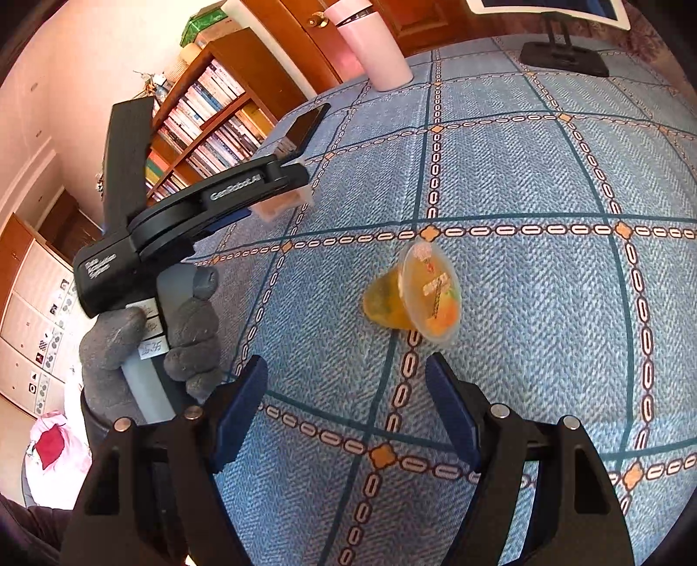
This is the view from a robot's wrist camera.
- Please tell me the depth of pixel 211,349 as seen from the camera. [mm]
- Depth: 136 mm.
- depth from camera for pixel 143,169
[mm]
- 95 mm, roughly.
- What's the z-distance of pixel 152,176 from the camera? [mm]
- Around 1349 mm.
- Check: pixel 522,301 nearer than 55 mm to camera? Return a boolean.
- False
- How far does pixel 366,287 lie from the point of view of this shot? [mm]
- Its depth is about 160 mm.
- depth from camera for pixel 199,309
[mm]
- It's about 140 mm away.
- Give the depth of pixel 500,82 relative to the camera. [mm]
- Its depth is about 199 mm.
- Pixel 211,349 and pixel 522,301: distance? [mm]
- About 166 mm.
